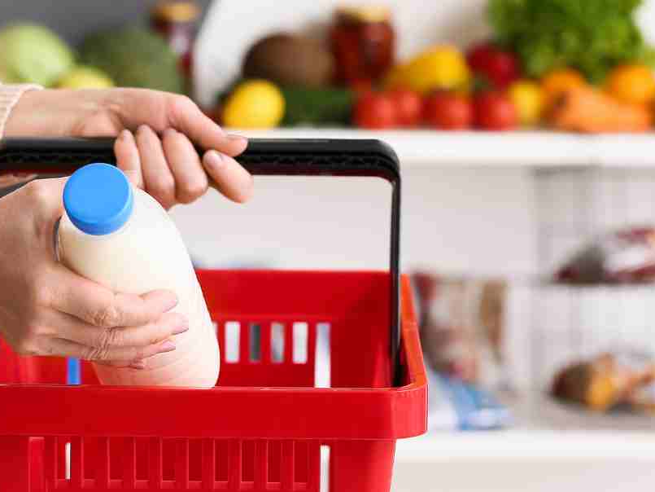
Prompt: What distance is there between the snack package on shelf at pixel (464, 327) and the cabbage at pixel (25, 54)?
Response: 73 cm

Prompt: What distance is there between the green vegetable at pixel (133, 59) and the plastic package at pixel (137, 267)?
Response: 117 cm

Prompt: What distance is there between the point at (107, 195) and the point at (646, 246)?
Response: 141 cm

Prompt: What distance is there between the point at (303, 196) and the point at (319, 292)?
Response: 112 cm

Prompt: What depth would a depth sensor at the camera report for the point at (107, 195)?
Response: 120 cm

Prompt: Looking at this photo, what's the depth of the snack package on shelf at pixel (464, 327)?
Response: 255 cm

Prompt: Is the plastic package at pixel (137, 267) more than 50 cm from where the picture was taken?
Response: Yes

